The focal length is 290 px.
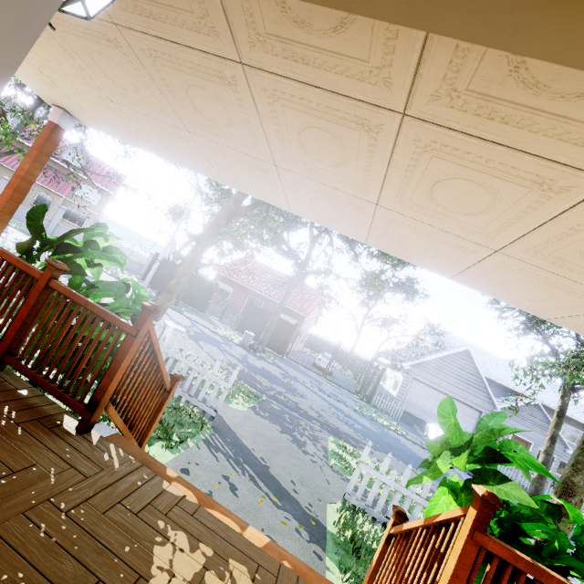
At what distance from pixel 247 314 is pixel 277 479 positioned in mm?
17402

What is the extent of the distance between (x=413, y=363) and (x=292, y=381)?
10907mm

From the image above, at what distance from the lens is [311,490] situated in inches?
203

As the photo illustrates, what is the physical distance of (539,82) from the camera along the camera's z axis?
3.62 ft

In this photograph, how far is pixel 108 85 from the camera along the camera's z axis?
2.81 metres

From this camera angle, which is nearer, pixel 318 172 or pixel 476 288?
pixel 318 172

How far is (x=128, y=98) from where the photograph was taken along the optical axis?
2861mm

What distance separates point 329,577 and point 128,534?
109 inches

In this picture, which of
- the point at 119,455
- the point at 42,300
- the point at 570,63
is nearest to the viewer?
the point at 570,63

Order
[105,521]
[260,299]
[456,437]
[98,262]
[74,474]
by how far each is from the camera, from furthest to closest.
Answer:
[260,299]
[98,262]
[456,437]
[74,474]
[105,521]

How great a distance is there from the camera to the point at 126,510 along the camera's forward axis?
1907 millimetres

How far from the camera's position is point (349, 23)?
1230mm

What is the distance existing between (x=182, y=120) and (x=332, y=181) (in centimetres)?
157

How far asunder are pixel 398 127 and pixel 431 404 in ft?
76.2

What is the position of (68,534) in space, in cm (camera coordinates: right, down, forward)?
(-122, 132, 159)

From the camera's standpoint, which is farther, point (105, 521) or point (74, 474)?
point (74, 474)

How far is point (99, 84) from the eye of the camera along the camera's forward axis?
9.45ft

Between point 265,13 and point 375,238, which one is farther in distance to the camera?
point 375,238

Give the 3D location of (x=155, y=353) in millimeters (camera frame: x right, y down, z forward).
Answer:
(-1343, 606, 2875)

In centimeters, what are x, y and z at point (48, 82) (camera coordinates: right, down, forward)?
(-290, -249, 348)

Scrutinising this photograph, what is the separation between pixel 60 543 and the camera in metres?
1.53

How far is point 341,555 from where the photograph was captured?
3.76 m

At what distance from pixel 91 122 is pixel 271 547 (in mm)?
5441
